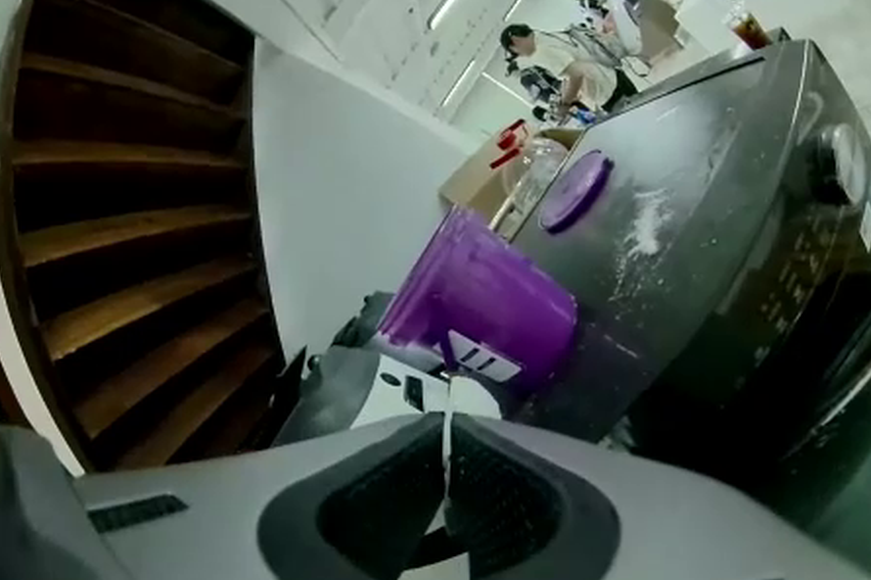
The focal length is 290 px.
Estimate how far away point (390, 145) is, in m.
1.48
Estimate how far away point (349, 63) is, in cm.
239.1
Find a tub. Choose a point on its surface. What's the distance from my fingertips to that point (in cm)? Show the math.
Where the fingertips would meet: at (434, 411), depth ≈ 10.7 cm
Tub: at (478, 290), depth ≈ 25.0 cm
Forward = object depth - fingertip depth = 25.0 - 10.7 = 14.3 cm
Right of the fingertips ≈ 2.9 cm
Down from the fingertips ≈ -3.7 cm
Distance = √(forward² + right² + down²) = √(14.3² + 2.9² + (-3.7)²) = 15.1 cm
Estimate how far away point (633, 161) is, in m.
0.34
